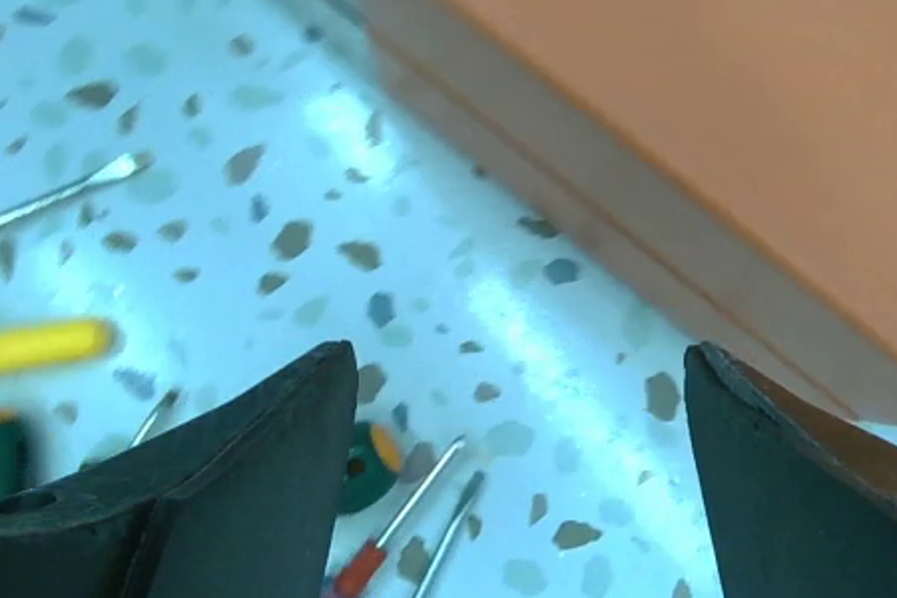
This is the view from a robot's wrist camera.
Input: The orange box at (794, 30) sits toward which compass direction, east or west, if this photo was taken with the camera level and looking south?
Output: West.
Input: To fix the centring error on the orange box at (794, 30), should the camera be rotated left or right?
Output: Right.
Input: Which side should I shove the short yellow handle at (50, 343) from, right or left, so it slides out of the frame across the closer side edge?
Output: Right.
